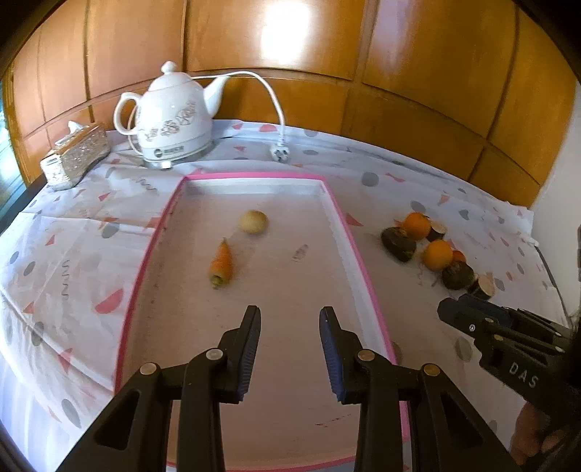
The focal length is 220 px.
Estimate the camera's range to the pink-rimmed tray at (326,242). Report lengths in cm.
23.8 centimeters

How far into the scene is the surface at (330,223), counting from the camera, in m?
0.255 meters

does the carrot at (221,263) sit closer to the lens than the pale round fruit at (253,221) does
yes

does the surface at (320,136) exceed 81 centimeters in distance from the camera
no

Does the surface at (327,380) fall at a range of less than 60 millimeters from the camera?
no

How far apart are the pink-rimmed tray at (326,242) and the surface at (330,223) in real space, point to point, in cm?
2.9 centimeters

